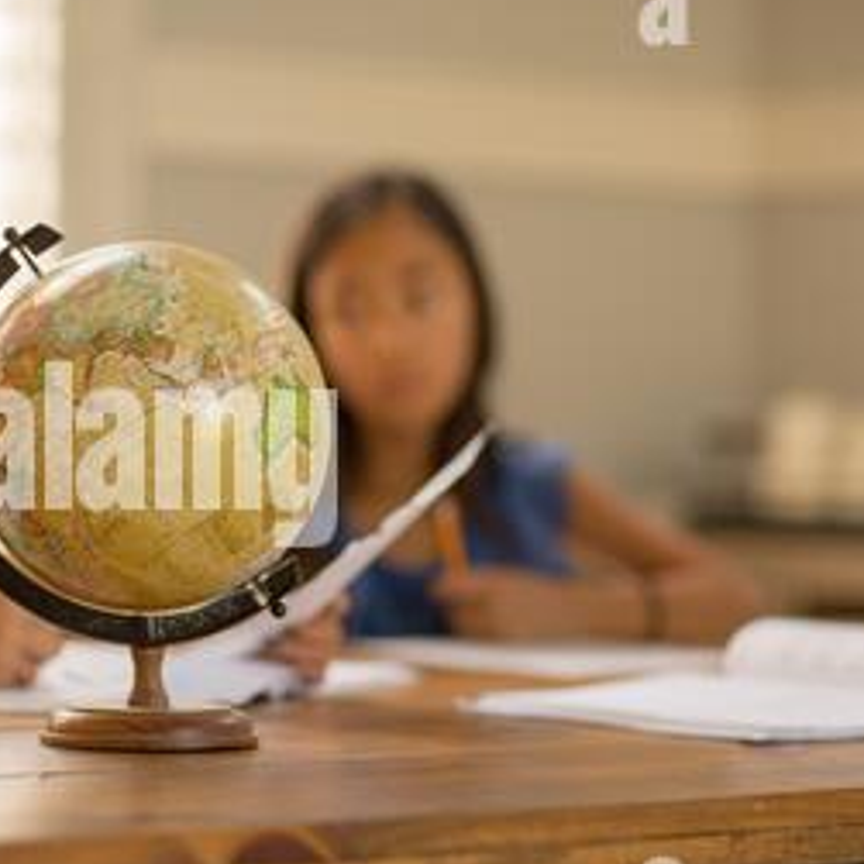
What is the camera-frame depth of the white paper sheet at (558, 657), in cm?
287.7
